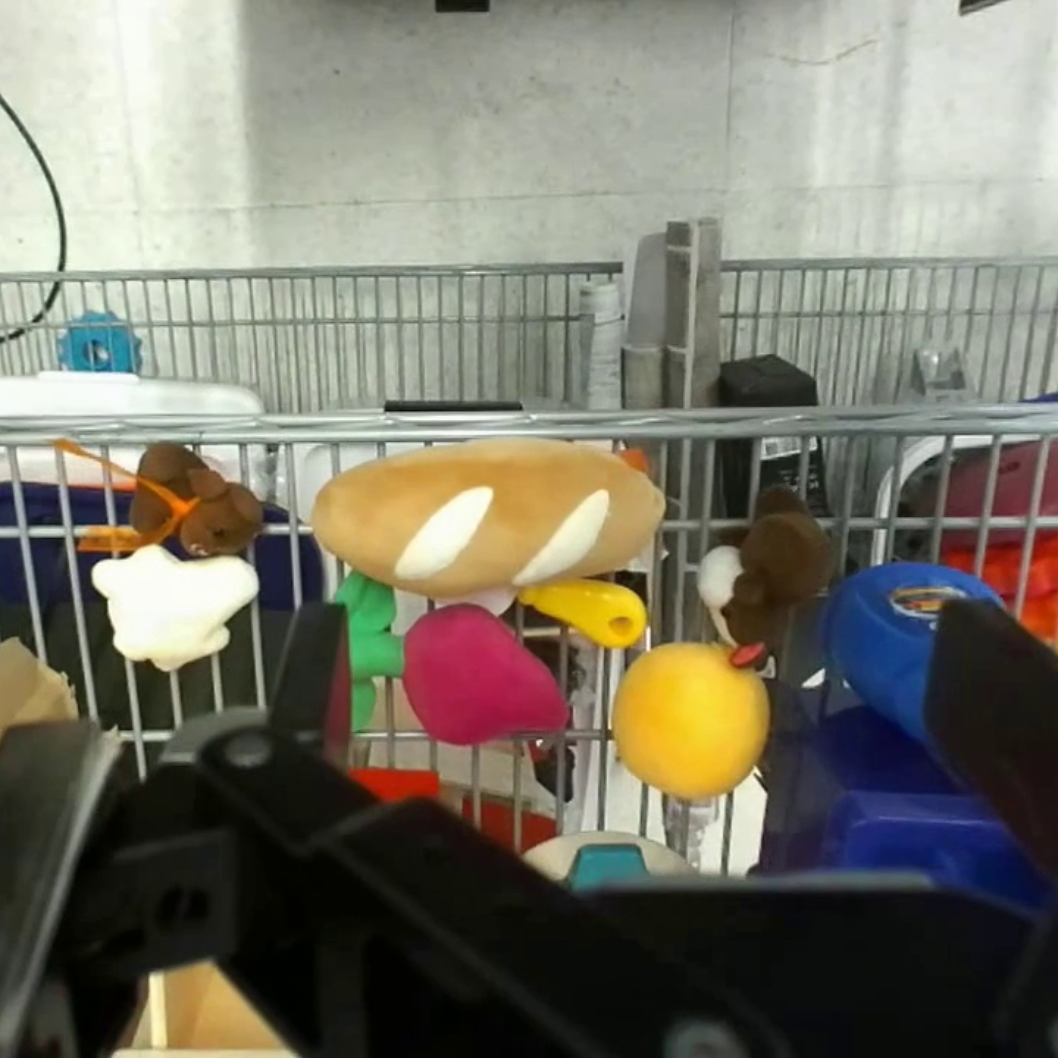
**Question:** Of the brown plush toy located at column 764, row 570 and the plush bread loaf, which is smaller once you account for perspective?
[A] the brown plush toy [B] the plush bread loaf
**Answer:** [A]

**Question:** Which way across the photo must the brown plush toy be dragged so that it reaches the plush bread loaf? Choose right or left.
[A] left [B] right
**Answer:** [A]

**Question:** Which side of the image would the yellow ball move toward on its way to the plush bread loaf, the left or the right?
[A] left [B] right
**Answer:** [A]

